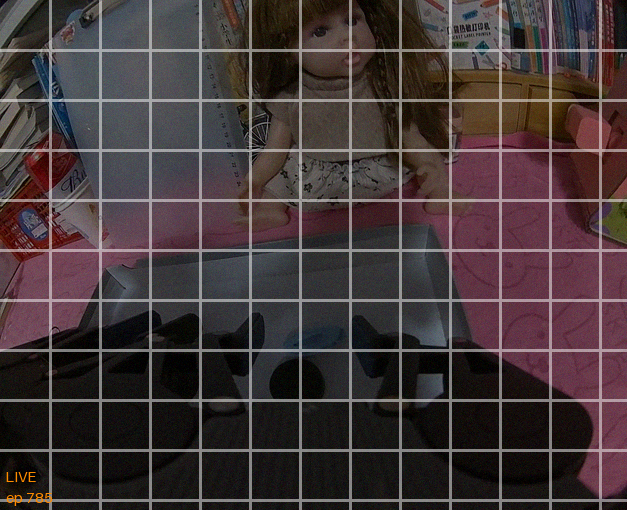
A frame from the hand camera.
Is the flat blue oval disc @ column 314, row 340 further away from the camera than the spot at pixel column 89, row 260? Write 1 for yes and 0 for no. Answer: 0
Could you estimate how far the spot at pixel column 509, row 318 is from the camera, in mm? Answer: It's roughly 161 mm from the lens.
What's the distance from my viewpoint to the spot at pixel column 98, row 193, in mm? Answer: Approximately 293 mm.
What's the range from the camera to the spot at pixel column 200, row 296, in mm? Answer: It's about 227 mm away.
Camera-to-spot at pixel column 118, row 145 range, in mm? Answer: It's about 265 mm away.
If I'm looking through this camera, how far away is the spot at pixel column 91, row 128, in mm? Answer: Estimated at 254 mm.
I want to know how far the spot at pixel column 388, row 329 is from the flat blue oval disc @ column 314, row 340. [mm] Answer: It comes to 48 mm.
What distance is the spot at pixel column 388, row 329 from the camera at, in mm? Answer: 176 mm or so.
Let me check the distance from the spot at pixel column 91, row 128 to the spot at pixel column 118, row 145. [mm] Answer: 53 mm
